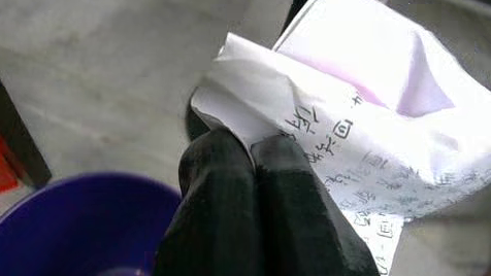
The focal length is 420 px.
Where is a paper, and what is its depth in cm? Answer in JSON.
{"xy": [399, 133], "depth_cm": 9.3}
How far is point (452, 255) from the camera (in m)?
0.793
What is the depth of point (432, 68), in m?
0.102
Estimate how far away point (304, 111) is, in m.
0.091
